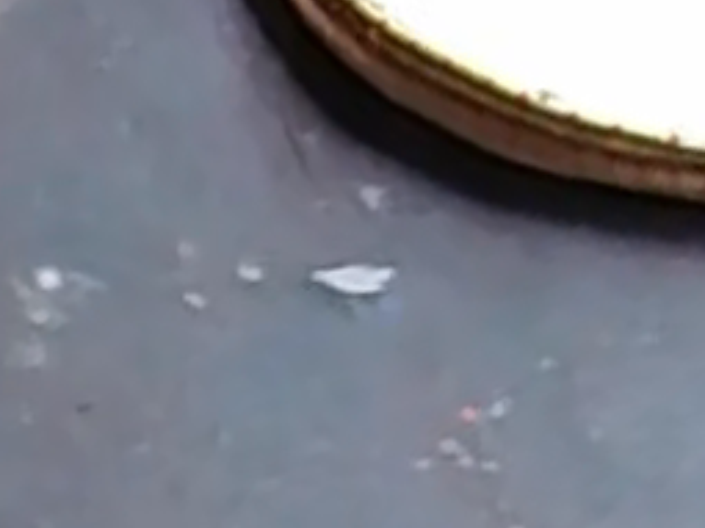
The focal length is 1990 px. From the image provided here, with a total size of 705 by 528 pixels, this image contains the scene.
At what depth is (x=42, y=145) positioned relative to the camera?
128.9cm

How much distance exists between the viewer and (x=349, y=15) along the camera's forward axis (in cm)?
141.1

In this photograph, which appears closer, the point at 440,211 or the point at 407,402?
the point at 407,402

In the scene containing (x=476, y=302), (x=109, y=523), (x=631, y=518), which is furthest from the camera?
(x=476, y=302)

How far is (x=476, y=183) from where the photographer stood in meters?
1.408

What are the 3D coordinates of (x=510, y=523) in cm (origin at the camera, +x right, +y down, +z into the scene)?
(8.9, 14.8, 116.5)

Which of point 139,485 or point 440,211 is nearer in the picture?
point 139,485

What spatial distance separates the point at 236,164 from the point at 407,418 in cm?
24.1

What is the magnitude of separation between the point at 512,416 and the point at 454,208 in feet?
0.677

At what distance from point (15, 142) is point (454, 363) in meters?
0.317

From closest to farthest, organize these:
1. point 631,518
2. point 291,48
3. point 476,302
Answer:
point 631,518
point 476,302
point 291,48

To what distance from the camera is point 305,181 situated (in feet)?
4.541

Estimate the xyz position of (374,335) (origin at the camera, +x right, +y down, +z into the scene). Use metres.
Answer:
(0.014, 0.045, 1.270)

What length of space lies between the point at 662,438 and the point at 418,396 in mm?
146

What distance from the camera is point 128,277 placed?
1.236 meters

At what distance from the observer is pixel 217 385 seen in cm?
118.7

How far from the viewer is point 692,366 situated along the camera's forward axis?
1303 millimetres

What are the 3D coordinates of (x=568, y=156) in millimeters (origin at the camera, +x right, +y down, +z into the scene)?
(146, -74, 1384)

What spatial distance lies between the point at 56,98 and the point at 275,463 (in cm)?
32.2

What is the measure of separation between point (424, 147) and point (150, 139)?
201 millimetres

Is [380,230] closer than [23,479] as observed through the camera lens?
No

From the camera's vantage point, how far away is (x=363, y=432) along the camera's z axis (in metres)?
1.196

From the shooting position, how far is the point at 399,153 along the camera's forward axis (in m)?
1.421
